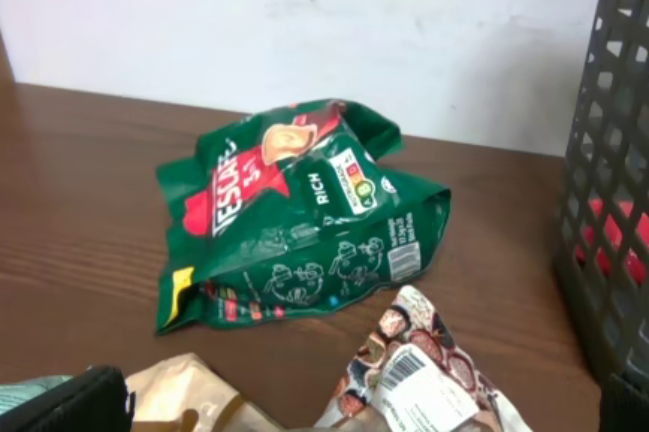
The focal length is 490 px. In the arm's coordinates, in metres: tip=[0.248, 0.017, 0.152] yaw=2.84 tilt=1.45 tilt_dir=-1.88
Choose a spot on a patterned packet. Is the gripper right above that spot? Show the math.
Patterned packet: at (414, 395)
Spot straight below the gripper: below the picture
Error right in the picture ≈ 0.035 m
Error up in the picture ≈ 0.089 m
Picture right, in the arm's axes = (cos(yaw), sin(yaw)) = (cos(2.84), sin(2.84)) = (-0.955, 0.297)
Picture up, in the arm's axes = (-sin(yaw), cos(yaw)) = (-0.297, -0.955)
Move = error right · picture right + error up · picture up = 0.035 · (-0.955, 0.297) + 0.089 · (-0.297, -0.955) = (-0.060, -0.075) m
New position = tip + move = (0.248, 0.017) + (-0.060, -0.075) = (0.188, -0.058) m
Length of the move = √((-0.060)² + (-0.075)²) = 0.096 m
Lined up (within 0.02 m)? 0.096 ≥ 0.02, so no
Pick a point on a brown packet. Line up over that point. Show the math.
Brown packet: at (189, 404)
Spot straight below the gripper: below the picture
Error right in the picture ≈ -0.071 m
Error up in the picture ≈ 0.083 m
Picture right, in the arm's axes = (cos(yaw), sin(yaw)) = (cos(2.84), sin(2.84)) = (-0.955, 0.297)
Picture up, in the arm's axes = (-sin(yaw), cos(yaw)) = (-0.297, -0.955)
Move = error right · picture right + error up · picture up = -0.071 · (-0.955, 0.297) + 0.083 · (-0.297, -0.955) = (0.043, -0.100) m
New position = tip + move = (0.248, 0.017) + (0.043, -0.100) = (0.291, -0.083) m
Length of the move = √(0.043² + (-0.100)²) = 0.109 m
Lined up already (within 0.02 m)? 0.109 ≥ 0.02, so no
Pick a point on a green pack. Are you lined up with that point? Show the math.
Green pack: at (308, 227)
Spot straight below the gripper: below the picture
Error right in the picture ≈ -0.026 m
Error up in the picture ≈ 0.193 m
Picture right, in the arm's axes = (cos(yaw), sin(yaw)) = (cos(2.84), sin(2.84)) = (-0.955, 0.297)
Picture up, in the arm's axes = (-sin(yaw), cos(yaw)) = (-0.297, -0.955)
Move = error right · picture right + error up · picture up = -0.026 · (-0.955, 0.297) + 0.193 · (-0.297, -0.955) = (-0.032, -0.192) m
New position = tip + move = (0.248, 0.017) + (-0.032, -0.192) = (0.216, -0.175) m
Length of the move = √((-0.032)² + (-0.192)²) = 0.195 m
Lined up (within 0.02 m)? 0.195 ≥ 0.02, so no
